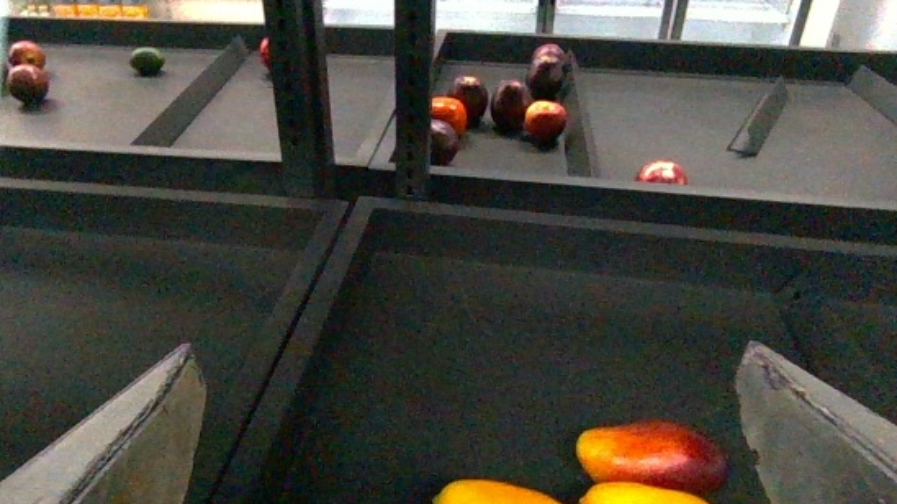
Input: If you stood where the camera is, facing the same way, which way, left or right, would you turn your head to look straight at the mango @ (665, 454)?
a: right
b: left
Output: a
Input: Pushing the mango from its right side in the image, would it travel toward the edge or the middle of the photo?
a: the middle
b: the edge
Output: a
